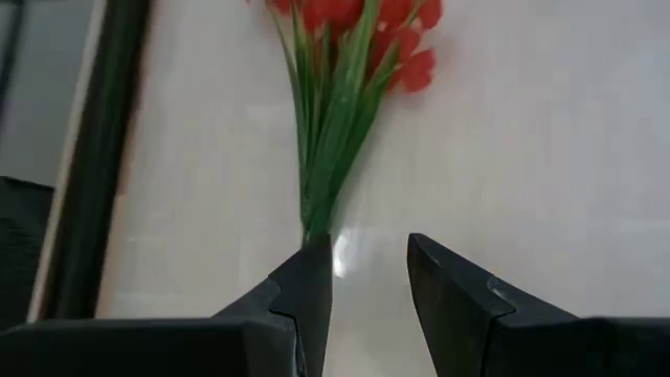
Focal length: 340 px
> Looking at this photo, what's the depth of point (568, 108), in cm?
19.0 centimetres, roughly.
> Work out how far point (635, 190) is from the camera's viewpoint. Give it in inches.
7.0 inches or so.
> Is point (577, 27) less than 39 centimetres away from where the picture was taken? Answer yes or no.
yes
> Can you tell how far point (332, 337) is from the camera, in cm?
Somewhere near 18.7 centimetres.
